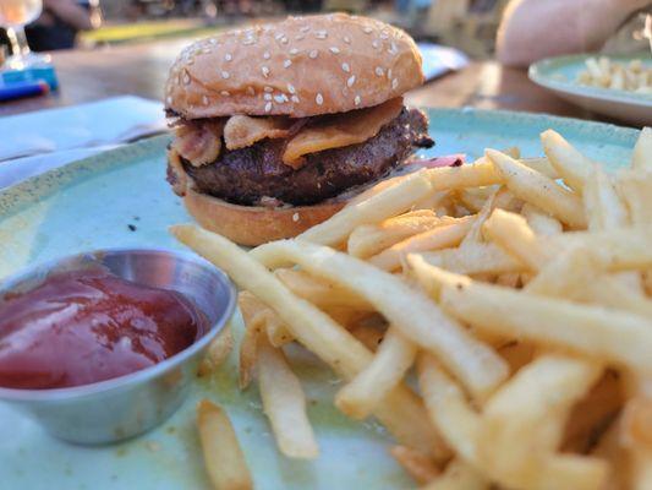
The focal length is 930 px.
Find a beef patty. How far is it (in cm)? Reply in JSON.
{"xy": [317, 169], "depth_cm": 37.5}
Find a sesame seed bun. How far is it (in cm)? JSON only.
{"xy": [295, 67], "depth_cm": 36.6}
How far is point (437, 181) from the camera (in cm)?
31.4
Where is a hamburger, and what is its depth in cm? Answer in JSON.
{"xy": [290, 121], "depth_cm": 37.5}
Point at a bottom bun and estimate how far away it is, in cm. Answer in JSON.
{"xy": [255, 218], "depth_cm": 37.8}
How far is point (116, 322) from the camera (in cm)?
27.7
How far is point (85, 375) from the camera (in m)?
0.266
